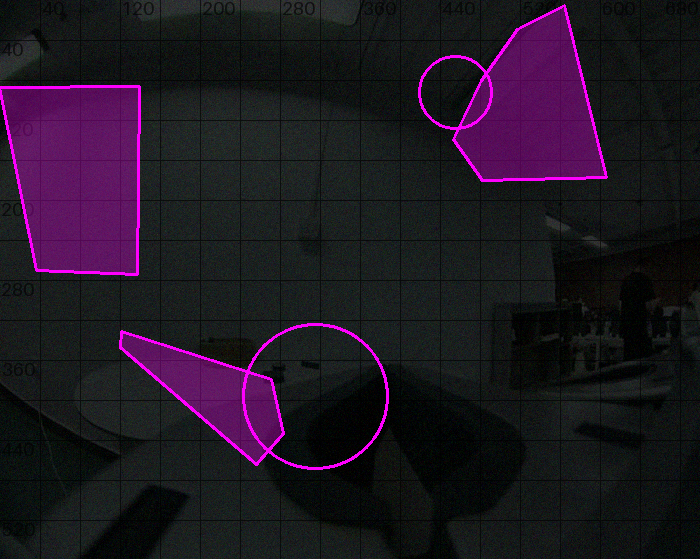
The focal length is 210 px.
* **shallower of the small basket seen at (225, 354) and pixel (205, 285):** small basket seen at (225, 354)
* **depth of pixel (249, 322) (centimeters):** 88.3
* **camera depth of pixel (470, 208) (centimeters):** 115.8
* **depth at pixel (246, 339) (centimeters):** 87.7
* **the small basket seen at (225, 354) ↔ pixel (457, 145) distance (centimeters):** 175.9
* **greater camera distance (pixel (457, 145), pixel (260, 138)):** pixel (457, 145)
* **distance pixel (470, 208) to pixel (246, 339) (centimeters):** 141.4
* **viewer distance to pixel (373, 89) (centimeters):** 109.7
